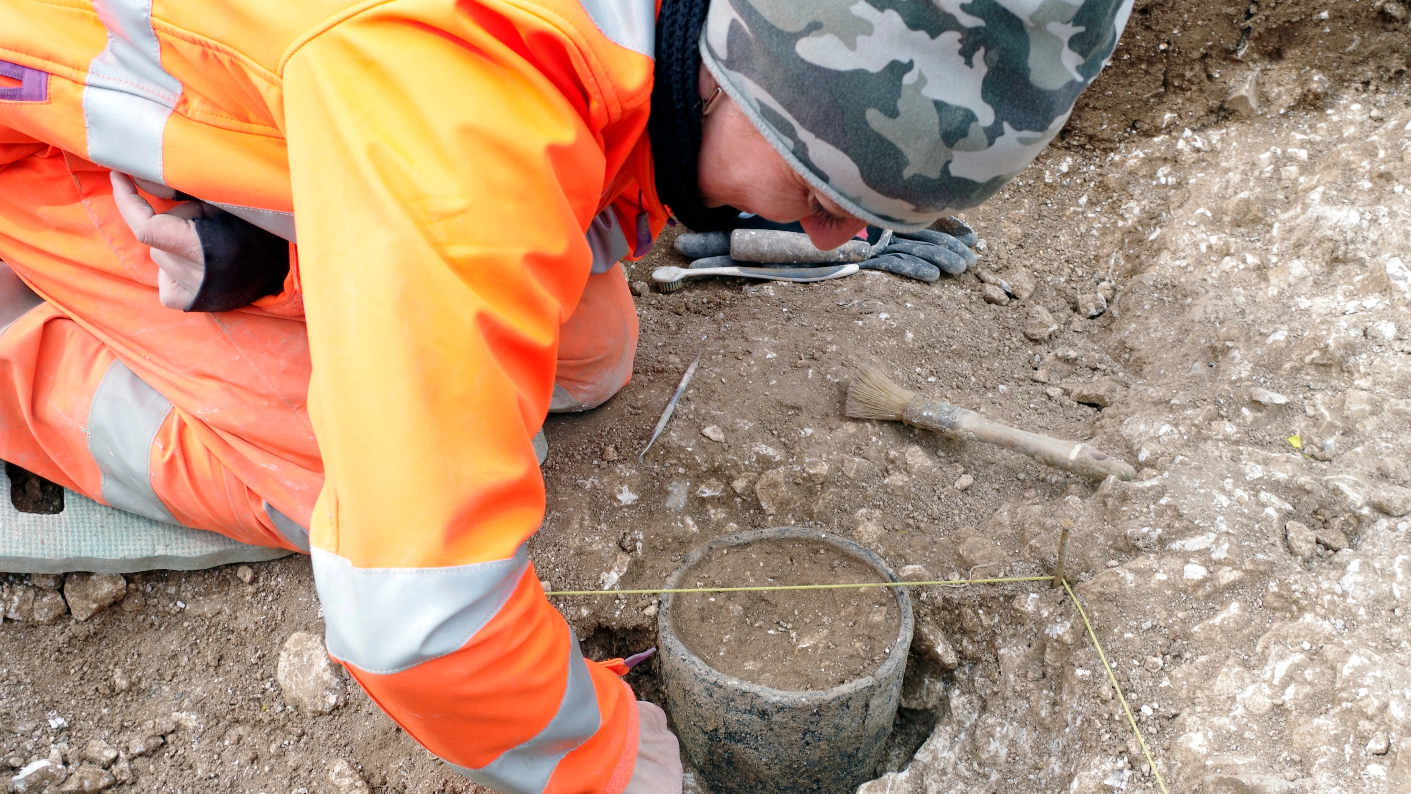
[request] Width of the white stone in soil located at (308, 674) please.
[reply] Roughly 4.0 centimeters
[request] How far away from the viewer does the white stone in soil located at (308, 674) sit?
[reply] Roughly 84.4 centimeters
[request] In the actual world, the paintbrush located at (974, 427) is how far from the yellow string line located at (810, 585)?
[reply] Roughly 24.5 centimeters
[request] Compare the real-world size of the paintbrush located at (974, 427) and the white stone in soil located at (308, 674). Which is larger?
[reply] The paintbrush
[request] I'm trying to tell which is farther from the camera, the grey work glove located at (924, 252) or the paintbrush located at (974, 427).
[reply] The grey work glove
